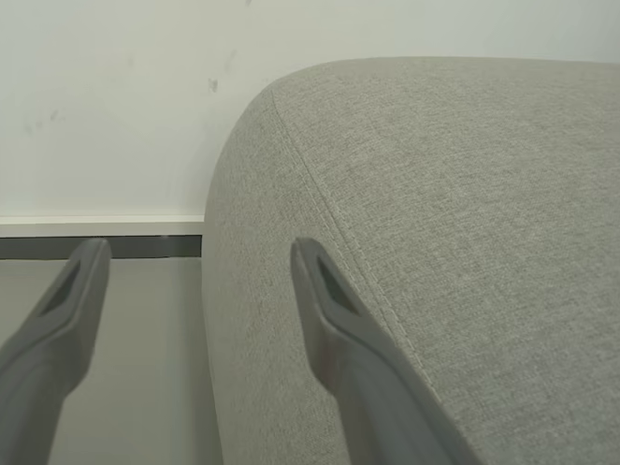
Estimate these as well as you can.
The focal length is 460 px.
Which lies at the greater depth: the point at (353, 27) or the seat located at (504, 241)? The point at (353, 27), I'd say.
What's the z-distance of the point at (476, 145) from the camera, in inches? The depth is 9.5in.
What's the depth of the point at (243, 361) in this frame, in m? Somewhere near 0.244m.
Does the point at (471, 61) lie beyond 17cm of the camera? Yes
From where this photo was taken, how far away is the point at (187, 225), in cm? The camera is 56.9cm from the point at (187, 225).
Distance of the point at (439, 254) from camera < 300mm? Yes
